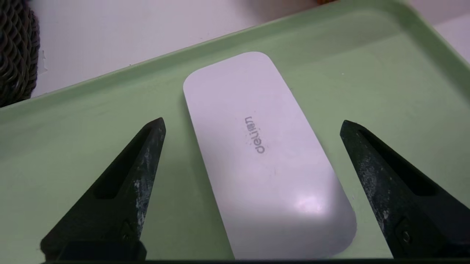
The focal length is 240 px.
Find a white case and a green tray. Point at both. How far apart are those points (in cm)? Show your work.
White case: at (257, 157), depth ≈ 12.1 cm
Green tray: at (367, 84), depth ≈ 16.7 cm
Difference in the image plane ≈ 9.5 cm
Depth difference = 16.7 - 12.1 = 4.6 cm
Total distance = √(difference in the image plane² + depth difference²) = √(9.5² + 4.6²) = 10.6 cm
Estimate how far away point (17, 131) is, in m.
0.189
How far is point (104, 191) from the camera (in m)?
0.077
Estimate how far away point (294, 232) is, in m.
0.108
